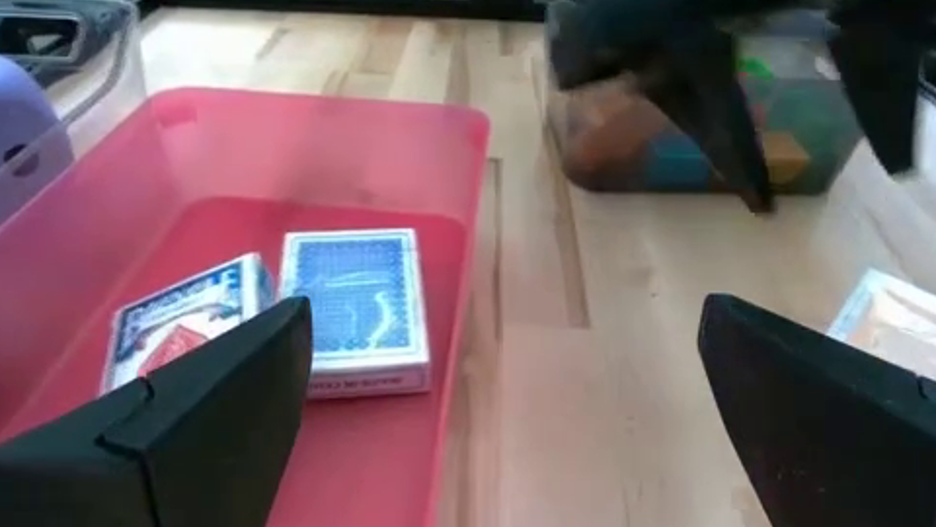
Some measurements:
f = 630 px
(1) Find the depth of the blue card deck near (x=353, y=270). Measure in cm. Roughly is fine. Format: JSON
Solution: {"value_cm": 30}
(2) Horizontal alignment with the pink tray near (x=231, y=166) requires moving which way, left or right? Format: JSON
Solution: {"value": "left"}
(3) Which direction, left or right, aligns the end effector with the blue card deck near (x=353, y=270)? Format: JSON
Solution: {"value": "left"}
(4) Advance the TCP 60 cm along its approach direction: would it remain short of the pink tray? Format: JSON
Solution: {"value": false}
